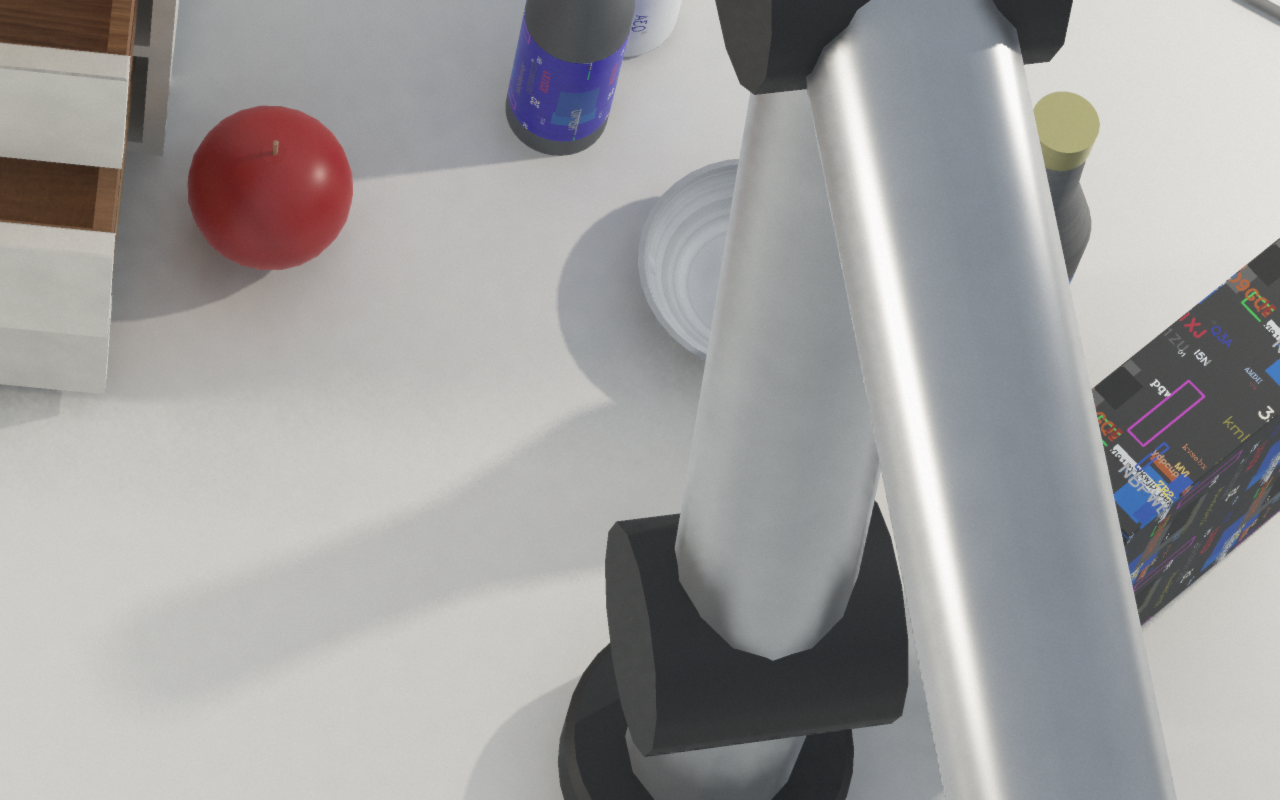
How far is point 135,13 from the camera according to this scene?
91.89 inches

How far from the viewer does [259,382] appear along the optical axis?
243.2cm

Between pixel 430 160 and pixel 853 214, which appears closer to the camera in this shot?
pixel 853 214

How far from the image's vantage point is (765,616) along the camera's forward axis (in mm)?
2148

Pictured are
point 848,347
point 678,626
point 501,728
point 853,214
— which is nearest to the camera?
point 853,214

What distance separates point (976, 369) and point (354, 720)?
667 millimetres

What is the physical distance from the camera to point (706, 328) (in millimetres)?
2466

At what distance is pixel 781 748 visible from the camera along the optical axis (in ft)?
7.43

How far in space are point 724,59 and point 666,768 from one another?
40.2 centimetres

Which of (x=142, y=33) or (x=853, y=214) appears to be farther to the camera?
(x=142, y=33)

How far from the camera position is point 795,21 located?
1806 millimetres

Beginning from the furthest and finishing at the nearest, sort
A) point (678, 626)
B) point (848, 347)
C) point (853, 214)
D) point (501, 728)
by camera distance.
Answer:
point (501, 728)
point (678, 626)
point (848, 347)
point (853, 214)

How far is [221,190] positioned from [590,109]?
18.2cm

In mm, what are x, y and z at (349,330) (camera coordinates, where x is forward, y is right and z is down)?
(2449, -135, -32)

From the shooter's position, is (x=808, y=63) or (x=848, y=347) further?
(x=848, y=347)

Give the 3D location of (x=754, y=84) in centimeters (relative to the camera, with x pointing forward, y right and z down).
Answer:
(184.3, 4.0, -11.0)

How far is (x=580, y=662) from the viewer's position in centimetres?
239.3

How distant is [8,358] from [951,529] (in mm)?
736

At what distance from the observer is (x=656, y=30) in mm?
2506

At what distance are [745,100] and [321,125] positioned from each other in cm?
22.0

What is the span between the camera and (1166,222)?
252.5cm

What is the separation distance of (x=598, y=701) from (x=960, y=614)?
0.62m

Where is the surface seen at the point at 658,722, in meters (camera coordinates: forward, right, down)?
(2.176, 0.008, 0.133)
